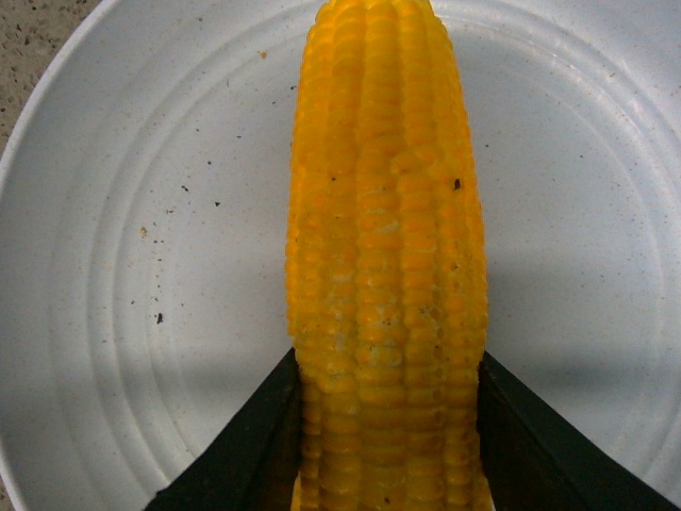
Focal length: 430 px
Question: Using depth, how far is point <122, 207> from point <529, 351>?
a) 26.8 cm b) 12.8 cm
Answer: b

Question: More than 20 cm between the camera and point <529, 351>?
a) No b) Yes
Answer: a

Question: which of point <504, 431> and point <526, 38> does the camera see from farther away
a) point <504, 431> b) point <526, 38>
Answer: b

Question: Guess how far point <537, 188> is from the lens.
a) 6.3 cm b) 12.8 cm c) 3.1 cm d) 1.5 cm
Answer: b

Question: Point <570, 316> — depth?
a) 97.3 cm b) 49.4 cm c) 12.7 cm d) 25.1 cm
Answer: c

